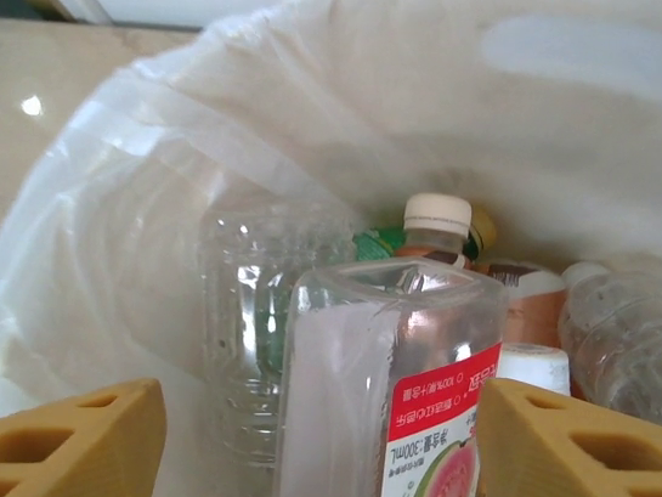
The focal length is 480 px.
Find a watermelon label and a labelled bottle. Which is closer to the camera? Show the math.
Watermelon label: pixel (430, 468), depth ≈ 13.7 cm
Labelled bottle: pixel (437, 219), depth ≈ 22.8 cm
Compare the depths: 13.7 < 22.8
Answer: watermelon label
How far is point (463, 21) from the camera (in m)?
0.158
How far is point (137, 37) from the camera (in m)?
0.580
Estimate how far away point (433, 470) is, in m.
0.138
